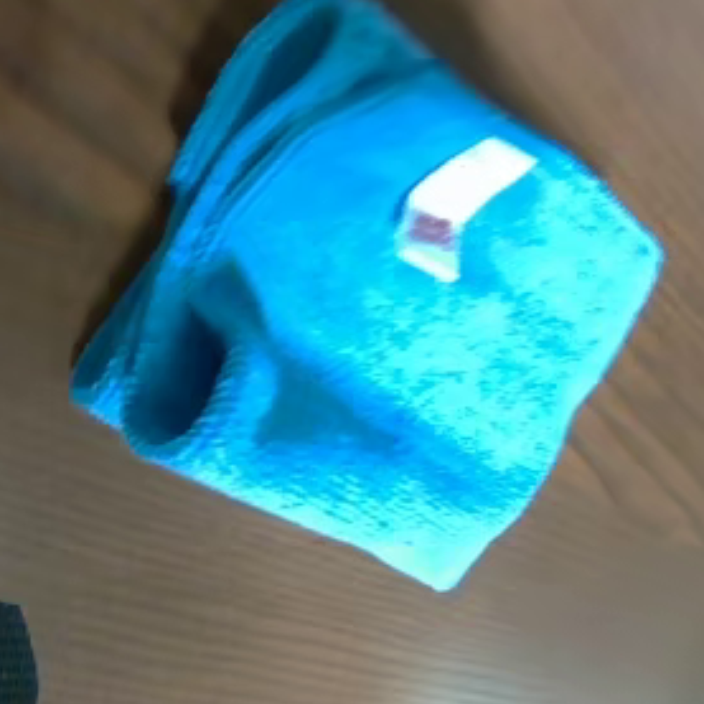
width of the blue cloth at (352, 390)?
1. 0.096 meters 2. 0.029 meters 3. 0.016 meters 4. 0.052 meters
1
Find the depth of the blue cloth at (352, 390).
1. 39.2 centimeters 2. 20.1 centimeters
2
